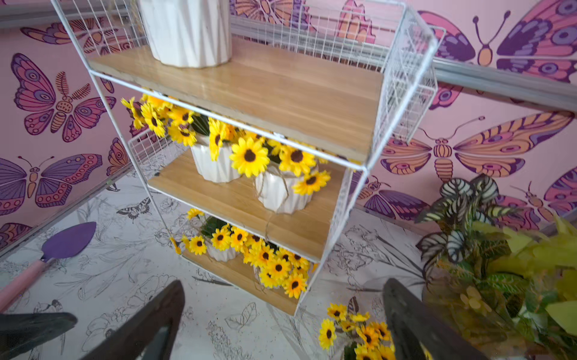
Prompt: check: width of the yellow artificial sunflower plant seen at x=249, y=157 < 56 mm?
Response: Yep.

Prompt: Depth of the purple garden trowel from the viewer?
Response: 474 mm.

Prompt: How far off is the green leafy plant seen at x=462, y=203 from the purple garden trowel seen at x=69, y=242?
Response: 827 mm.

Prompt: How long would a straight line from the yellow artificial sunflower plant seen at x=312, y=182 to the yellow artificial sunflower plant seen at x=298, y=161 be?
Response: 23 mm.

